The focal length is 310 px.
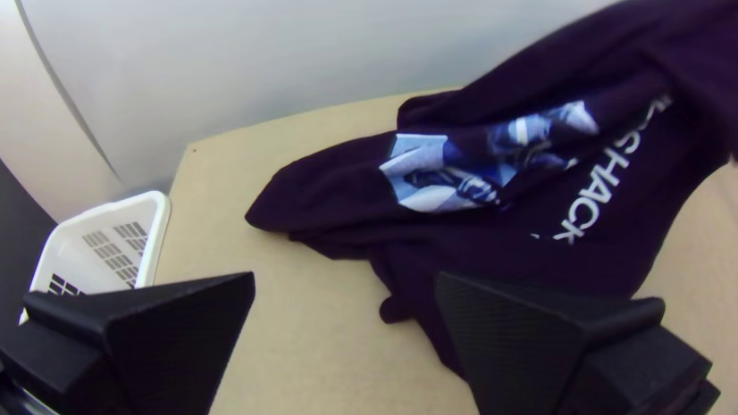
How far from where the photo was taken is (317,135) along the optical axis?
44.7 cm

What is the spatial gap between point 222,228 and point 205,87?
36.8 centimetres

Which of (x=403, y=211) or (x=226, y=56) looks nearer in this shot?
(x=403, y=211)

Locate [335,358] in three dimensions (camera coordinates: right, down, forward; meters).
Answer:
(-0.027, 0.133, 0.247)

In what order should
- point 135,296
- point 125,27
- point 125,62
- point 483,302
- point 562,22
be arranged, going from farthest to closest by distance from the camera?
point 562,22, point 125,62, point 125,27, point 483,302, point 135,296

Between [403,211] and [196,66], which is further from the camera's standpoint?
[196,66]

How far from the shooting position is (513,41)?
1.797ft

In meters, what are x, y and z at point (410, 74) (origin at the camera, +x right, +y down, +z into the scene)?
(0.090, -0.275, 0.594)

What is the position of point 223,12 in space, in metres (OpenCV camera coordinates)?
(-0.258, -0.360, 0.435)

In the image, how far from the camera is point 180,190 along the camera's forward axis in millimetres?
413

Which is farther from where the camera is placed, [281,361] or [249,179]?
[249,179]

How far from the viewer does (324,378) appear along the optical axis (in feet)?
0.77

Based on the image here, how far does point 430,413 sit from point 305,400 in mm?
106

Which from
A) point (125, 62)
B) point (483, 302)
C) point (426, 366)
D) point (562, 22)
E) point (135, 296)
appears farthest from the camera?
point (562, 22)

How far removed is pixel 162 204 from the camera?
38.0 centimetres

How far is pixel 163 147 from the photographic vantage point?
62.9cm

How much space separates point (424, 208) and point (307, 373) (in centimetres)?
17.9

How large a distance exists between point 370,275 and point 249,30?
19.16 inches

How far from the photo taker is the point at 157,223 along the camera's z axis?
35.8 cm

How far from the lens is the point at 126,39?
41.0 centimetres

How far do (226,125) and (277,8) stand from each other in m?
0.29

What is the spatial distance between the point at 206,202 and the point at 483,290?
40.3 centimetres

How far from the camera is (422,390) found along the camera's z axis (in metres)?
0.22
